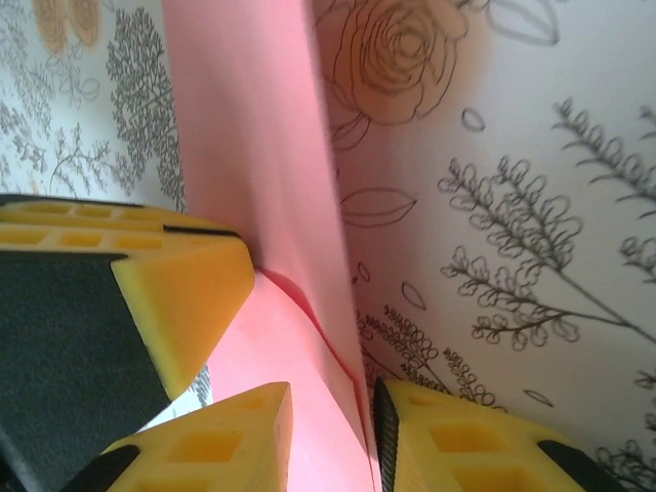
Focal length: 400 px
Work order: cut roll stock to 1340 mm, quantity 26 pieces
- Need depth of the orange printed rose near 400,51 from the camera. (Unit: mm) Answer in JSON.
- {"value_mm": 73}
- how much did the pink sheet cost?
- Can't tell from the photo
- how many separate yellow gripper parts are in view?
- Three
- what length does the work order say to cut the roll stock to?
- 1340 mm
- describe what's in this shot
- Yellow and black gripper parts are around a folded pink sheet lying on a white surface printed with line-drawn flowers and leaves.
